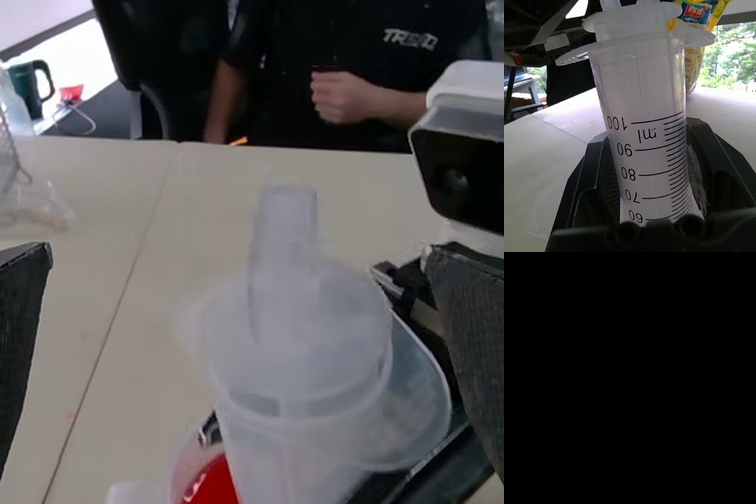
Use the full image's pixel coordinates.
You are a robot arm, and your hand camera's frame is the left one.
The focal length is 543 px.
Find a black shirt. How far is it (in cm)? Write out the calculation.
Pixel: (364, 16)
Edge pixels: (235, 25), (485, 34)
Size in pixels = √((485 − 235)² + (34 − 25)²) = 250 px
Physical size ≈ 45.6 cm
Depth = focal length × physical size ÷ size in pixels = 543 × 45.6 ÷ 250 = 99.0 cm
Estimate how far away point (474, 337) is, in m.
0.085
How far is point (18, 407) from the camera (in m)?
0.082
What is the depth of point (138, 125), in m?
1.188
